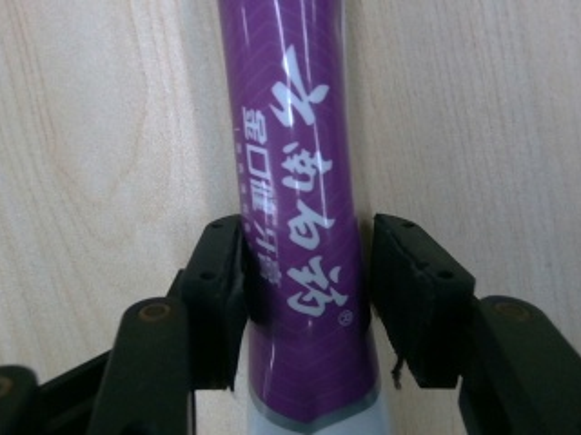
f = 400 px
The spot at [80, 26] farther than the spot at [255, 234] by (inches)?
Approx. 1.0 inches
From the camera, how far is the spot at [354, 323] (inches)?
Approx. 3.2 inches
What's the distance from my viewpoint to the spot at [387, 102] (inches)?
Approx. 4.3 inches
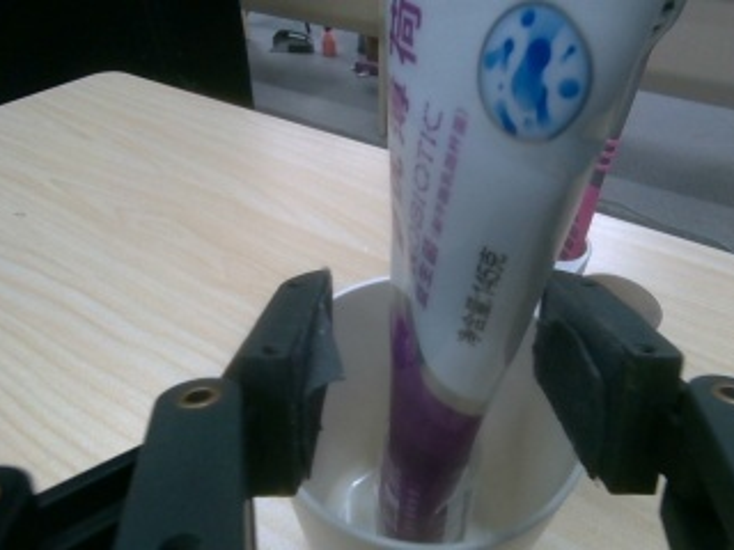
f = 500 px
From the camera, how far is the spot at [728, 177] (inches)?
Approx. 60.7 inches
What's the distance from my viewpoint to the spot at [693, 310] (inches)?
Approx. 10.2 inches
